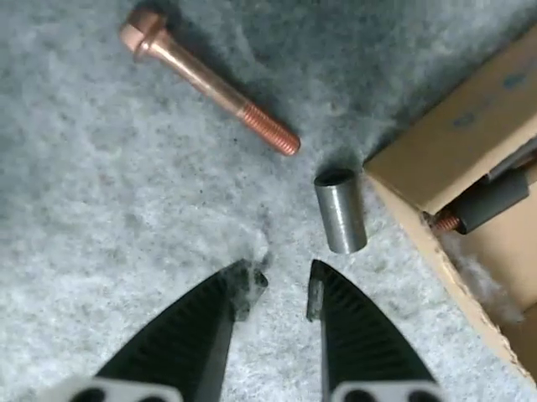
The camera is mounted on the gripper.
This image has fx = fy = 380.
Input: The sleeve @ [341, 212] — how wide is it in reality?
Output: 18 mm
Input: length the sleeve @ [341, 212] please
Output: 39 mm
Input: how far away is the bolt @ [205, 79] from the sleeve @ [341, 212]
Output: 76 mm
Input: How much distance separates the camera from the bolt @ [205, 79]?
Output: 133 mm
